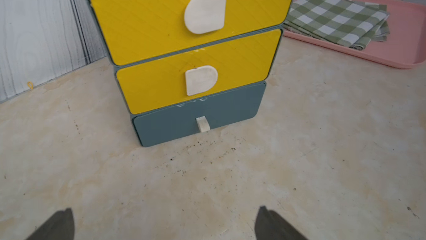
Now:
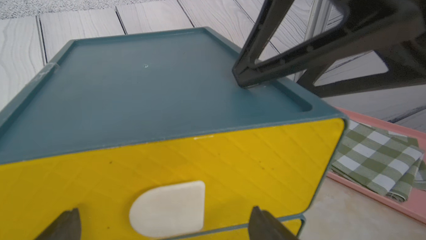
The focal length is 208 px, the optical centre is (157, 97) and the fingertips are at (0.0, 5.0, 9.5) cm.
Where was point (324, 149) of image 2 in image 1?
out of view
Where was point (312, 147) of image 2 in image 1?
out of view
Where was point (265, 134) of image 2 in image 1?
out of view
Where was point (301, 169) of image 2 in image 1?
out of view
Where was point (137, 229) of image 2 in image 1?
[187, 26]
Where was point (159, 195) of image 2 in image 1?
out of view
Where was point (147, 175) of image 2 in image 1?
out of view
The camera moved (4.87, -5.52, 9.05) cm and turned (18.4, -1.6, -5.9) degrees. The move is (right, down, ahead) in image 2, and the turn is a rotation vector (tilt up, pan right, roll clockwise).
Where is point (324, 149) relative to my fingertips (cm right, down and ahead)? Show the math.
Same point in image 1: out of view, so can't triangulate
Depth ≈ 11.0 cm
Right of the camera ≈ 8.8 cm
Down from the camera ≈ 2.5 cm
From the fingertips = (right, down, depth) - fingertips = (8.8, 2.5, 11.0) - (0.0, 5.0, 9.5) = (8.8, -2.5, 1.5) cm
Between the fingers? no
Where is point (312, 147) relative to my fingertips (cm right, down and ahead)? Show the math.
Same point in image 1: out of view, so can't triangulate
Depth ≈ 10.8 cm
Right of the camera ≈ 8.0 cm
Down from the camera ≈ 2.4 cm
From the fingertips = (right, down, depth) - fingertips = (8.0, 2.4, 10.8) - (0.0, 5.0, 9.5) = (8.0, -2.6, 1.3) cm
Between the fingers? no
